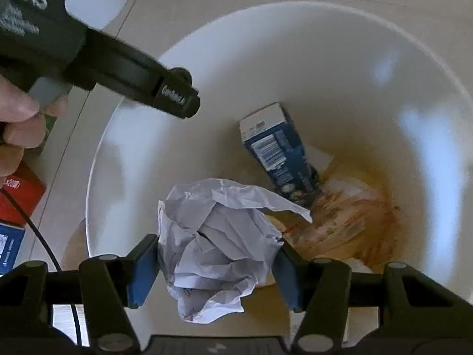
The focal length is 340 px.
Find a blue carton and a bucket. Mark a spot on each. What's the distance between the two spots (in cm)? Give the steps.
Blue carton: pixel (269, 135), depth ~ 30.2 cm
Bucket: pixel (269, 59), depth ~ 26.6 cm
Gap in the image plane ~ 6.0 cm
Depth gap = 30.2 - 26.6 = 3.6 cm
Total distance = sqrt(gap in the image plane**2 + depth gap**2) = sqrt(6.0**2 + 3.6**2) = 7.0 cm
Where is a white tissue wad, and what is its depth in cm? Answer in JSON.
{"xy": [218, 247], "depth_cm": 12.1}
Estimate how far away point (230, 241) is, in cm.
12.2
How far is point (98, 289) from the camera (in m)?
0.077
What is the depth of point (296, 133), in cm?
30.6
